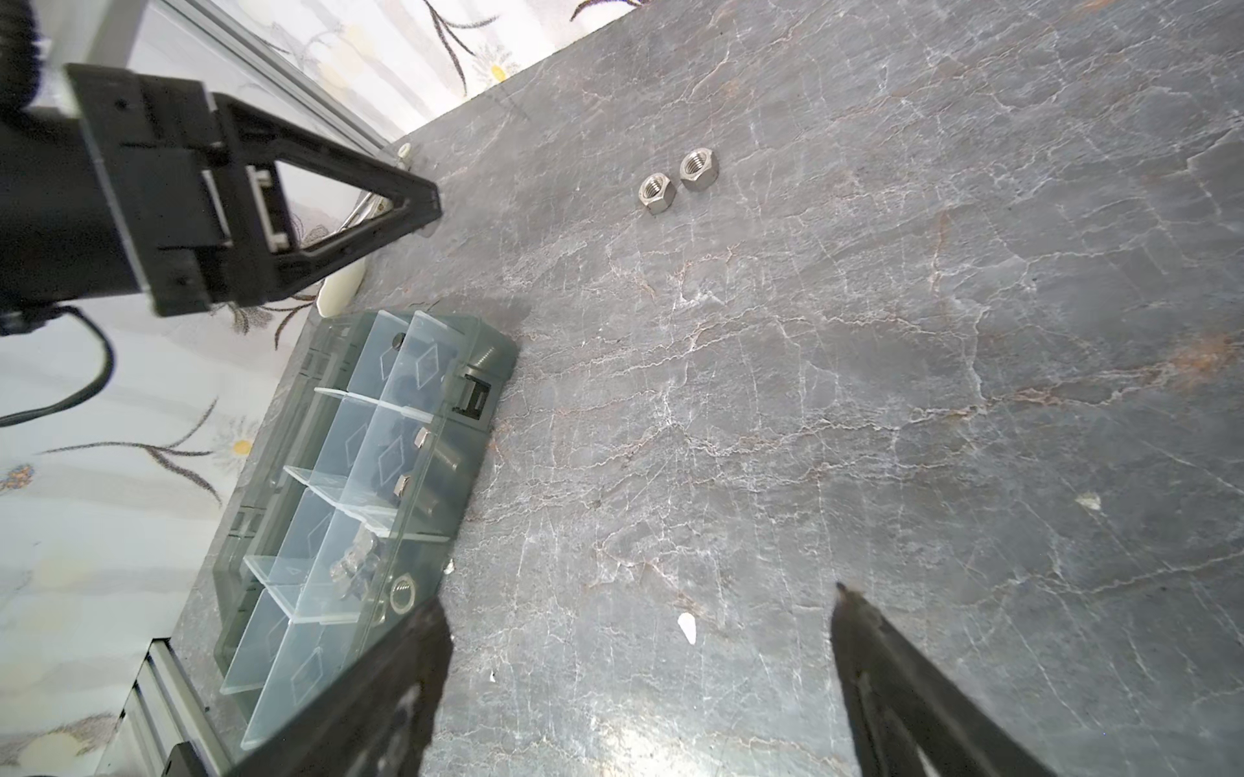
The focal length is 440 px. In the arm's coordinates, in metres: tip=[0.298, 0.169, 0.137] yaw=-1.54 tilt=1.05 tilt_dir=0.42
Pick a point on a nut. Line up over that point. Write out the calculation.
Nut: pixel (697, 171)
Going straight down, the gripper lands at: (797, 612)
Error right in the picture ≈ -0.021 m
Error up in the picture ≈ 0.256 m
Picture right, in the arm's axes = (cos(yaw), sin(yaw)) = (cos(-1.54), sin(-1.54)) = (0.031, -1.000)
Picture up, in the arm's axes = (-sin(yaw), cos(yaw)) = (1.000, 0.031)
Move = error right × picture right + error up × picture up = -0.021 × (0.031, -1.000) + 0.256 × (1.000, 0.031) = (0.255, 0.029) m
New position = tip + move = (0.298, 0.169) + (0.255, 0.029) = (0.553, 0.198) m
Distance to move = √(0.255² + 0.029²) = 0.257 m
Lined up before the move (within 0.02 m)? 0.257 ≥ 0.02, so no
